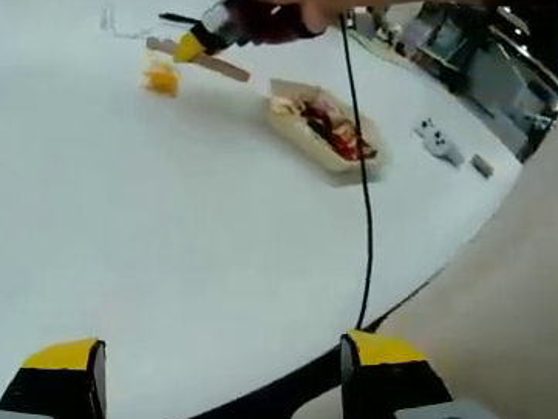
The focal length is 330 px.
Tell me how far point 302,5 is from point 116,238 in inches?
11.25

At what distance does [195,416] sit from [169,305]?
82mm

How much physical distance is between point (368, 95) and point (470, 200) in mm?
362

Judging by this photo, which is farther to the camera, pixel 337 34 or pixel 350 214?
pixel 337 34

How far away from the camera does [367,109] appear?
2.265ft

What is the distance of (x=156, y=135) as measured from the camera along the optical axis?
33.2 centimetres

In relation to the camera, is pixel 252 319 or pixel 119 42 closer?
pixel 252 319

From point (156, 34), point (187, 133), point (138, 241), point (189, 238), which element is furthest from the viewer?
point (156, 34)

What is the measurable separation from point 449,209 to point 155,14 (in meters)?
0.734

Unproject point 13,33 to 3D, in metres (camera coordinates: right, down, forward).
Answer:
(-0.430, -0.295, 0.353)

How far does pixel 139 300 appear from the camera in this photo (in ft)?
0.683

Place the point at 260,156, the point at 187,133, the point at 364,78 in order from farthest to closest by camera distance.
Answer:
1. the point at 364,78
2. the point at 260,156
3. the point at 187,133

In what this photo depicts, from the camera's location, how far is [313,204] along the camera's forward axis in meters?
0.366

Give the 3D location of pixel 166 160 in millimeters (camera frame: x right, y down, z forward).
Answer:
(-112, -49, 313)

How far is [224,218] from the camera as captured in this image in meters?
0.296

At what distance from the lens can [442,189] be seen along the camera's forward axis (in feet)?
1.919

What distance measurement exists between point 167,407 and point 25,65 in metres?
0.443

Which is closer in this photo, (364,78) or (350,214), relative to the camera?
(350,214)

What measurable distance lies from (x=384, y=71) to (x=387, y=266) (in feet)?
3.281

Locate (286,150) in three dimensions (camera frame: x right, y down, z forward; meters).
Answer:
(0.011, -0.075, 0.420)

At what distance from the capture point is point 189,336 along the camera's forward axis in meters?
0.209

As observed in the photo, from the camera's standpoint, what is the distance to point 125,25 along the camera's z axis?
512 millimetres

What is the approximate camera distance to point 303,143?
0.419 meters
